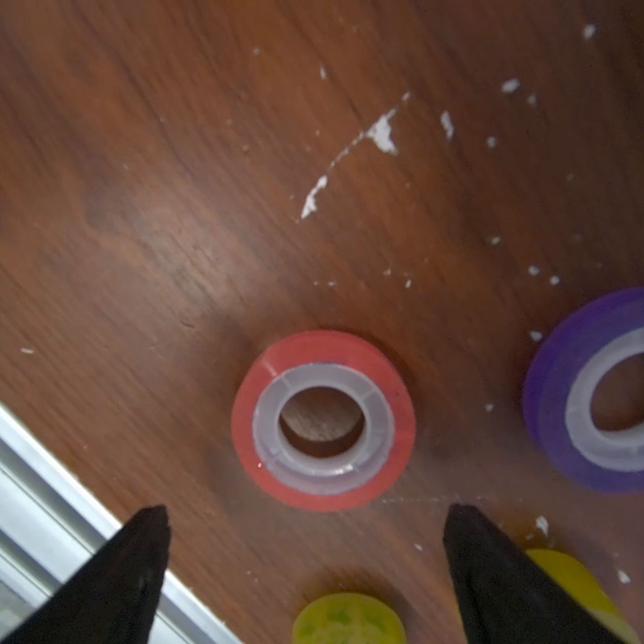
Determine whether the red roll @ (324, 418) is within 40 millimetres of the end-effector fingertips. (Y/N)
Y
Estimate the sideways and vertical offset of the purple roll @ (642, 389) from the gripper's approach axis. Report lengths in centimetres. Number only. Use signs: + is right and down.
[+10.3, -2.5]
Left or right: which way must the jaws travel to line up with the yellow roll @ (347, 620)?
right
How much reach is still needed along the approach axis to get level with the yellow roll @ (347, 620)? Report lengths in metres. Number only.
0.006
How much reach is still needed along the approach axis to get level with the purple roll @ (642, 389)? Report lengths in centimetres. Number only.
2.5
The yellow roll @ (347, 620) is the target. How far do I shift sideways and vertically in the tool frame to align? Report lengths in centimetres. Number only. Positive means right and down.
[+1.9, +5.1]
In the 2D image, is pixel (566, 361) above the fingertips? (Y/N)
Y
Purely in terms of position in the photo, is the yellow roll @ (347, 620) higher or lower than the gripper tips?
lower
